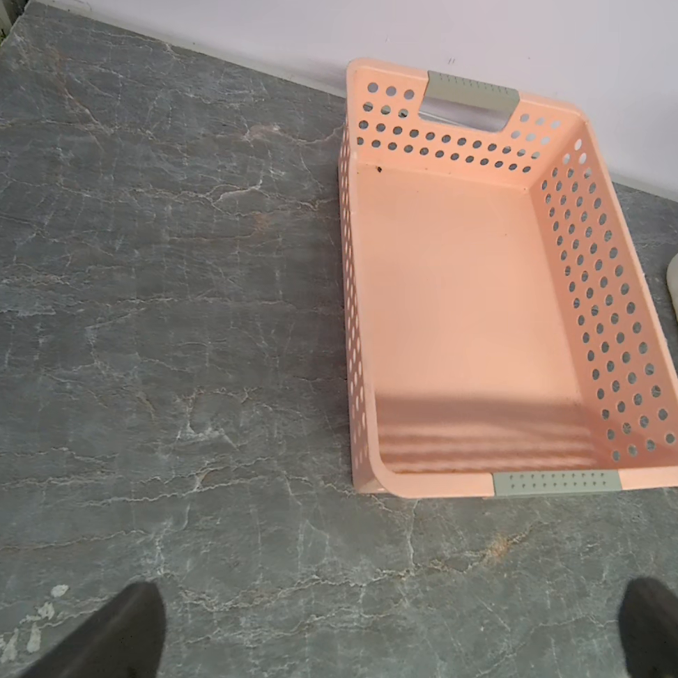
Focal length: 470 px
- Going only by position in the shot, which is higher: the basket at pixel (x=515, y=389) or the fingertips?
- The basket at pixel (x=515, y=389) is higher in the shot.
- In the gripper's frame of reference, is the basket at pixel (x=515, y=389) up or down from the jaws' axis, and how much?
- It's 0.106 metres down.
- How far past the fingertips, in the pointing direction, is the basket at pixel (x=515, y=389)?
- 0.250 metres in the pointing direction.
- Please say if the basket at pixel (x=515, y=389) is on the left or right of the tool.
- The basket at pixel (x=515, y=389)? right.
